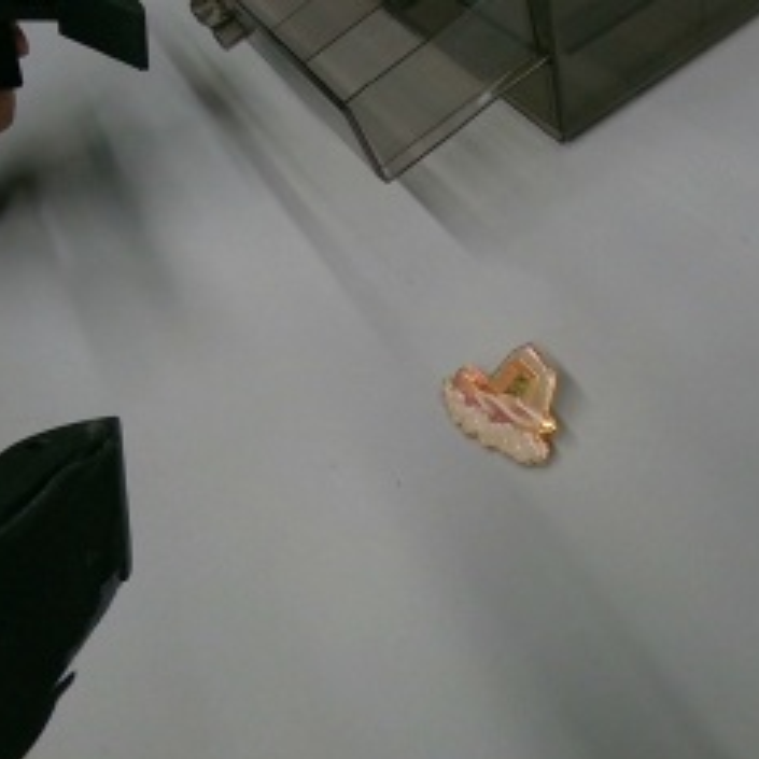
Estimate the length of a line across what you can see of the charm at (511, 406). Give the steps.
Real size ≈ 2.9 cm
Endpoints: (451, 410), (551, 404)
Size in pixels = √((551 − 451)² + (410 − 404)²) = 100 px
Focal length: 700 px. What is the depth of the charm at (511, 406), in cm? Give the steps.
Depth = focal length × real size / size in pixels = 700 × 2.9 / 100 = 20.3 cm
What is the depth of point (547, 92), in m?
0.23
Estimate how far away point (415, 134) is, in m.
0.21
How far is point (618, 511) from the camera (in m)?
0.18
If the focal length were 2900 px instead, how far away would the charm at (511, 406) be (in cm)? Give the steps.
Depth = focal length × real size / size in pixels = 2900 × 2.9 / 100 = 84.1 cm
